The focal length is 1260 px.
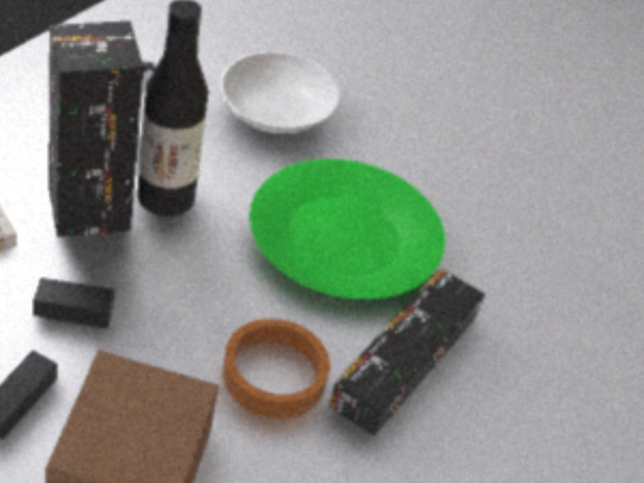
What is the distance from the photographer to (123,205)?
119.1cm

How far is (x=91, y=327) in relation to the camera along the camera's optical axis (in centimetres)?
112.9

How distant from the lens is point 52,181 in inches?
46.62

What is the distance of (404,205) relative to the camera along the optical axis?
1.291 metres

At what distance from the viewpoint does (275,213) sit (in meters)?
1.255

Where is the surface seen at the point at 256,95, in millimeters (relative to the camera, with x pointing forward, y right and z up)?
(1389, -71, 161)

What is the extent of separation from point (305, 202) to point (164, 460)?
0.391m

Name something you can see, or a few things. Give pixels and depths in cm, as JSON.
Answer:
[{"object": "box", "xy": [406, 350], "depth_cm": 112.5}, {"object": "bowl", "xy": [280, 91], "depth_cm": 140.0}, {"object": "block", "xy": [16, 393], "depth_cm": 103.7}]

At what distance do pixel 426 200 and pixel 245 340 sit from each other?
0.875ft

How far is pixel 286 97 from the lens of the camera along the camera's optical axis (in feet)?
4.574

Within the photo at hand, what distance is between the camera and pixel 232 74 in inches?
54.20

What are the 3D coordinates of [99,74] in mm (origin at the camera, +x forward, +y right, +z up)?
(1067, -190, 144)

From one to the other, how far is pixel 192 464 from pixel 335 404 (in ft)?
0.568

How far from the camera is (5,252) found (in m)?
1.174
